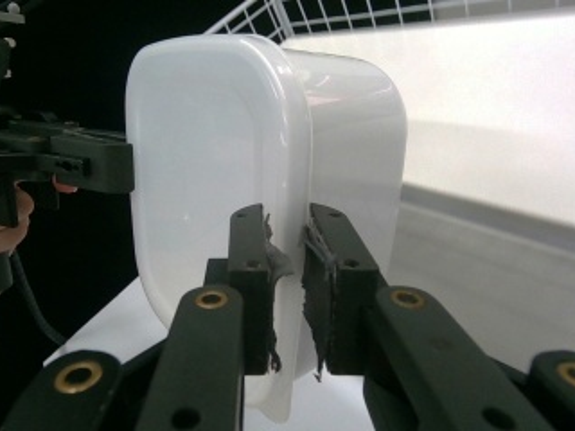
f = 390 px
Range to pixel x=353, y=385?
33.5 centimeters
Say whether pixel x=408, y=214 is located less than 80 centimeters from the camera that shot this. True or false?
true
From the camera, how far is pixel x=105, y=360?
5.6 centimeters
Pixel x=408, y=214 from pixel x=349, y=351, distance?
36.3 centimeters
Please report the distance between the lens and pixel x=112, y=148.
17.1 centimeters
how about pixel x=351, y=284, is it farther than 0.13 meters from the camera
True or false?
false
